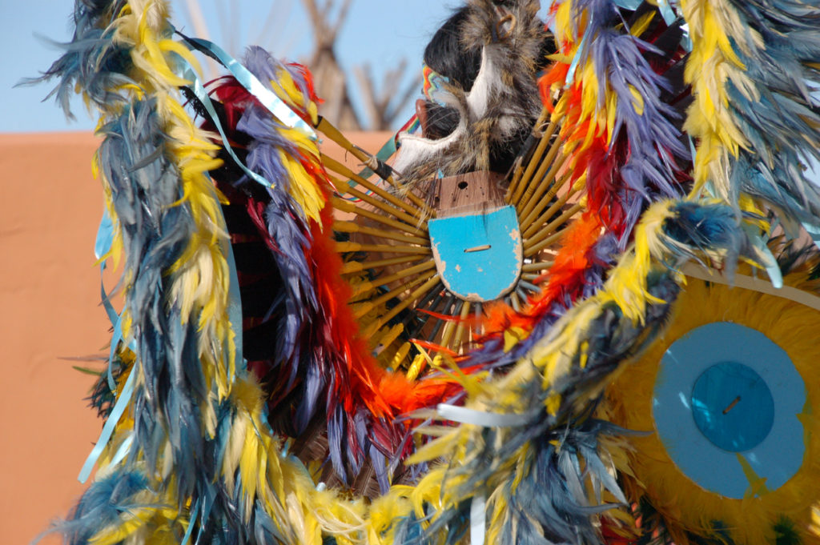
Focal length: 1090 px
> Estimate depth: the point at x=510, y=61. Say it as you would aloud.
One hundred fifty-three centimetres.
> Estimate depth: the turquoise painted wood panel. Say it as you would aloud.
One hundred fifty-one centimetres.
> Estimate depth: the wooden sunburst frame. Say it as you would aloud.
One hundred fifty-four centimetres.
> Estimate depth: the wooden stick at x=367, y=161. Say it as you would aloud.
One hundred fifty-two centimetres.
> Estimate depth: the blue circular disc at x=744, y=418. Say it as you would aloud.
One hundred thirty-nine centimetres.
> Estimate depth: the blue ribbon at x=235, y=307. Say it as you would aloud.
One hundred thirty-five centimetres.
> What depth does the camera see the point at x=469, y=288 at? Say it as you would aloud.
One hundred fifty-one centimetres.
